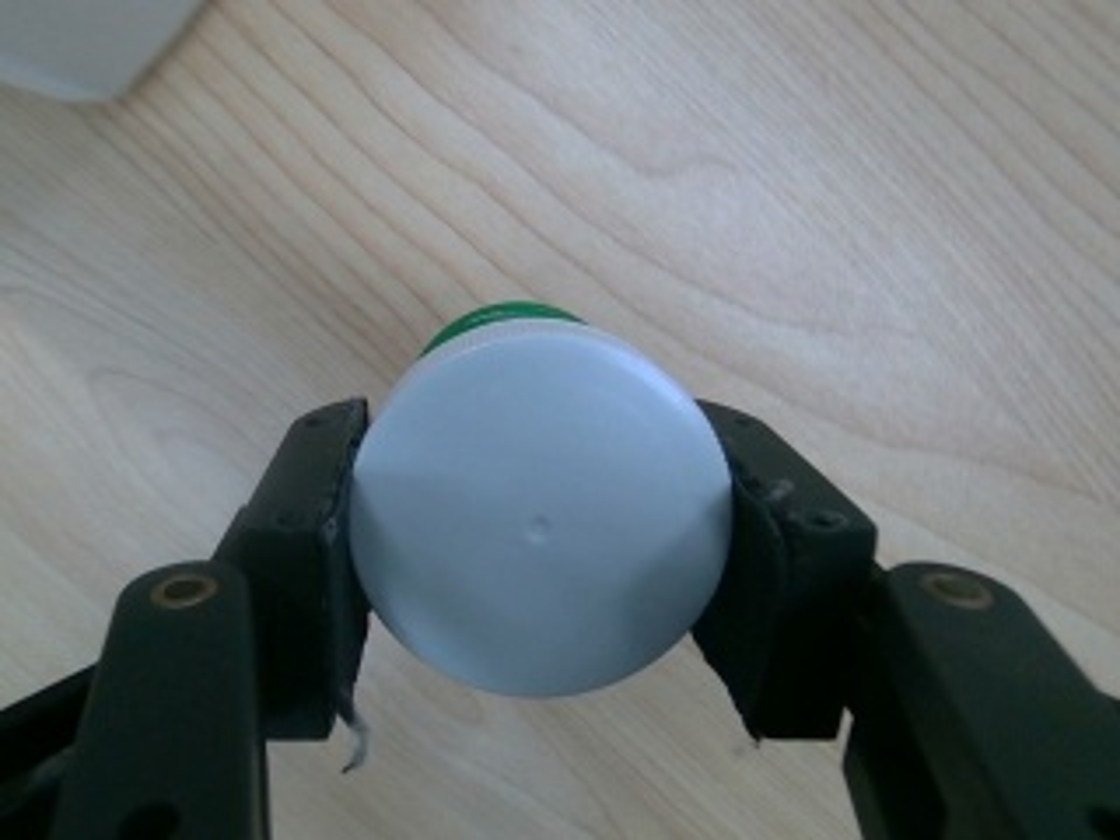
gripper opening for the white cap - 4.2 cm
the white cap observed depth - 8.3 cm
